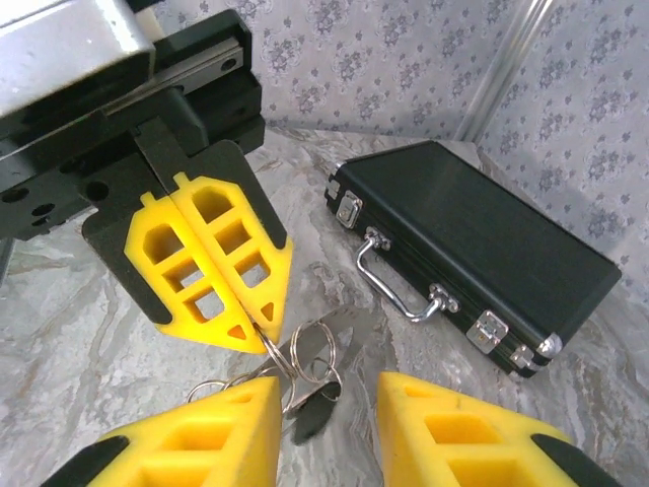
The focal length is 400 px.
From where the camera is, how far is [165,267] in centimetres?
12.3

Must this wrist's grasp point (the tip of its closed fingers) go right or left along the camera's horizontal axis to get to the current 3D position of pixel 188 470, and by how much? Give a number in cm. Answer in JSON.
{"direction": "left", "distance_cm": 2.2}

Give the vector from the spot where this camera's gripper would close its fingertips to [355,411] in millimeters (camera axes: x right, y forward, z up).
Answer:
(22, 217, -96)

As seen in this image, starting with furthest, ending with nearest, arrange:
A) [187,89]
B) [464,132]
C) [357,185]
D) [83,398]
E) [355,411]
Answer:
[464,132], [357,185], [355,411], [83,398], [187,89]

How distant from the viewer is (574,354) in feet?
1.367

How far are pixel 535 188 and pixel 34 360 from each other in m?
0.730

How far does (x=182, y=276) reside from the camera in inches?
5.18

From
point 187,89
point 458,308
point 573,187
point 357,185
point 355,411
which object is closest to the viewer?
point 187,89

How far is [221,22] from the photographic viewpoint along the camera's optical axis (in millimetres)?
126

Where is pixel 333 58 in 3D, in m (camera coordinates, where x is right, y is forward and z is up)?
(0.011, 0.626, 0.295)

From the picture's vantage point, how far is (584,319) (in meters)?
0.369

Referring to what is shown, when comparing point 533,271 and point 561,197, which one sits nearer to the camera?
point 533,271

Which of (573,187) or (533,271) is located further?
(573,187)

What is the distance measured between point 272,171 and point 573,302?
0.378 m

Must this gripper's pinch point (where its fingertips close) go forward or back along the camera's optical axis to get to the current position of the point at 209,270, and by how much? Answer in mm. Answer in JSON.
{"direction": "forward", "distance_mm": 33}

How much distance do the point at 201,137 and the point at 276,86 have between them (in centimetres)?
55.1

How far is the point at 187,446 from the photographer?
0.238ft

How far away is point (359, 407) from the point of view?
0.314 metres

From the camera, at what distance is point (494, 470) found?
0.195 ft

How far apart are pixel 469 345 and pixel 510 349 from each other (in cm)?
4.5

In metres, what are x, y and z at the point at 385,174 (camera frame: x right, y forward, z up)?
(0.071, 0.470, 0.083)

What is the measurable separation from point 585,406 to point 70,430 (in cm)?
42.8

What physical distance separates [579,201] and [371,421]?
1.710ft

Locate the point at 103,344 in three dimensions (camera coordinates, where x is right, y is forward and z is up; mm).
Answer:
(-169, 300, -77)

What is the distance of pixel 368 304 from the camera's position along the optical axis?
0.398 meters

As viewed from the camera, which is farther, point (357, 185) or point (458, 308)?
point (357, 185)

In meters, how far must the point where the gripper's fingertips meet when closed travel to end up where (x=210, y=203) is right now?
0.072
